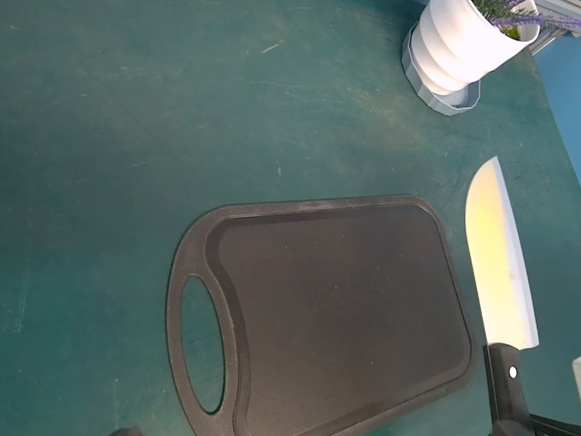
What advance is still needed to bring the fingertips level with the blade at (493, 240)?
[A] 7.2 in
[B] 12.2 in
A
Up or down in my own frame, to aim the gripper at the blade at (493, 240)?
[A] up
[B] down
B
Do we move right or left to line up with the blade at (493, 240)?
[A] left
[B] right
B
